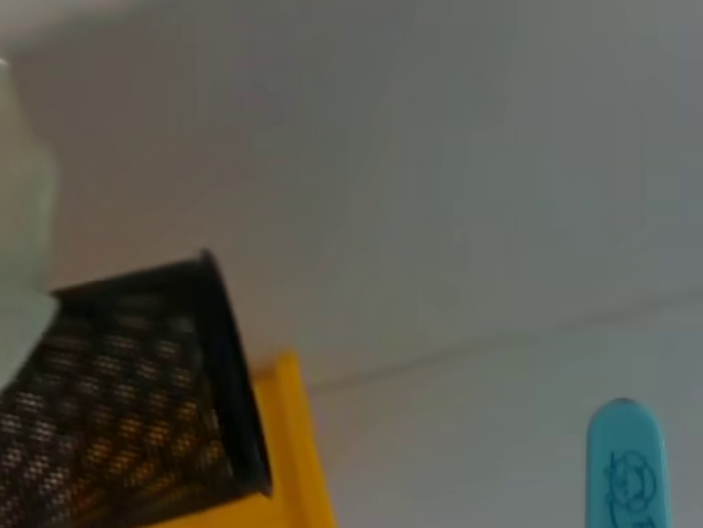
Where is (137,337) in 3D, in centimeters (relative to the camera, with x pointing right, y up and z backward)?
(-6.1, -2.1, -28.3)

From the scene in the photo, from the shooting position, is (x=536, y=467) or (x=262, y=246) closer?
(x=262, y=246)

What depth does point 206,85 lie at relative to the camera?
407mm

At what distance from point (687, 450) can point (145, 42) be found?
1.541ft

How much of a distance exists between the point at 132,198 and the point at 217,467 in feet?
0.61

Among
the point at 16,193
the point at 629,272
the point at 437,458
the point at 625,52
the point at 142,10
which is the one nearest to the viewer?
the point at 16,193

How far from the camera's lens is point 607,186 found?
0.49 m

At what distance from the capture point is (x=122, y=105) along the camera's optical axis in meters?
0.41

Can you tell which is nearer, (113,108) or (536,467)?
(113,108)

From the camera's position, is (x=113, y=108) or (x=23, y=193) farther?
(x=113, y=108)

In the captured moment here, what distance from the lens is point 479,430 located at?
0.60 m

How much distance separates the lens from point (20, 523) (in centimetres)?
28.5

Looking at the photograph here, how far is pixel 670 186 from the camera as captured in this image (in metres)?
0.50

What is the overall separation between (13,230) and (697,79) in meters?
0.32

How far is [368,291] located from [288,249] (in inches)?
2.11

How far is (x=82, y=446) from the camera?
0.28m

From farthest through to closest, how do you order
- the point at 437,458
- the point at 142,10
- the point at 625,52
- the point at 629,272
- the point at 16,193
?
1. the point at 437,458
2. the point at 629,272
3. the point at 625,52
4. the point at 142,10
5. the point at 16,193

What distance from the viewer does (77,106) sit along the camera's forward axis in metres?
0.40

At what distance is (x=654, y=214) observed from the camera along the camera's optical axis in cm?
50.8

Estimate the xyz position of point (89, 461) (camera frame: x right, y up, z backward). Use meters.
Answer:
(-0.075, -0.056, -0.281)

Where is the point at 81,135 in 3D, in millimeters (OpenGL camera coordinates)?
(-111, 52, -411)

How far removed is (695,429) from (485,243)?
0.26 metres

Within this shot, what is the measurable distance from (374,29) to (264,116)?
0.195ft
